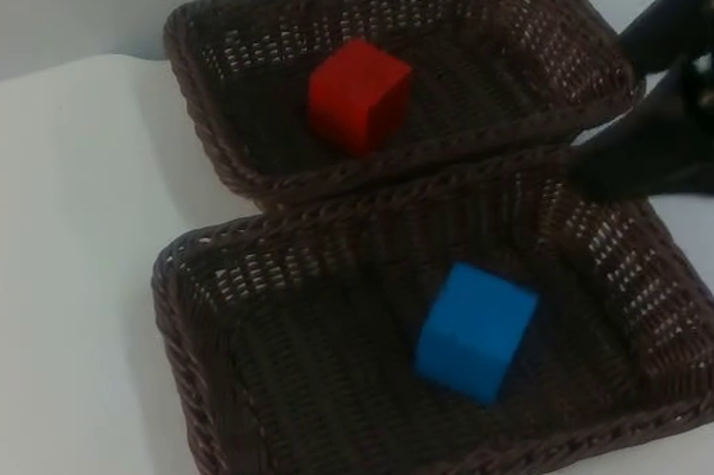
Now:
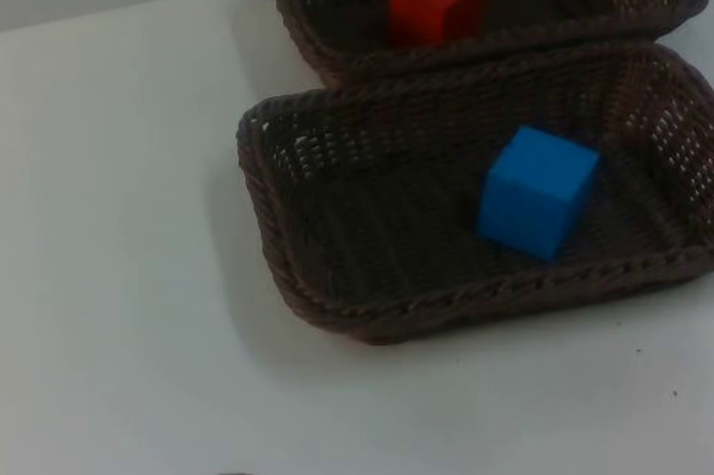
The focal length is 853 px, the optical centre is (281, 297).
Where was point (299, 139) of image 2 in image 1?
[220, 273]
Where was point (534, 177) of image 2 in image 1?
[472, 331]
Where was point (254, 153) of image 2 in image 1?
[172, 312]
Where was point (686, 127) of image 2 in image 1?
[626, 246]
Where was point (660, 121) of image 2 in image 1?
[597, 233]
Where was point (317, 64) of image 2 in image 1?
[236, 189]
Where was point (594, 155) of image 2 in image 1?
[533, 297]
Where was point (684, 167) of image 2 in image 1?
[623, 288]
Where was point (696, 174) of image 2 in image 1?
[636, 298]
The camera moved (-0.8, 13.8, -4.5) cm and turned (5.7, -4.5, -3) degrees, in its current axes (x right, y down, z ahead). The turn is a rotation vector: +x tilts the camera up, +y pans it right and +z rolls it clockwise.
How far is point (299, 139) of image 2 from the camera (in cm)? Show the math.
In image 1: (220, 273)
Lens distortion: small
Corrected for the turn = (220, 273) rotated by (-5.7, 4.5, 3) degrees = (286, 357)
Disparity in y = 357 - 139 = 218 px
Pixels from centre = 357 - 297 = 60 px
Depth = (focal length × move down - pixels from centre × move ahead) / disparity = (853 × 13.8 - 60 × (-4.5)) / 218 = (11771.4 - (-270)) / 218 = 12041.4 / 218 = 55.2 cm
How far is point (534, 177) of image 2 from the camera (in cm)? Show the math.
In image 1: (472, 331)
Lens distortion: small
Corrected for the turn = (472, 331) rotated by (-5.7, 4.5, 3) degrees = (542, 430)
Disparity in y = 430 - 177 = 253 px
Pixels from centre = 430 - 297 = 133 px
Depth = (focal length × move down - pixels from centre × move ahead) / disparity = (853 × 13.8 - 133 × (-4.5)) / 253 = (11771.4 - (-598.5)) / 253 = 12369.9 / 253 = 48.9 cm
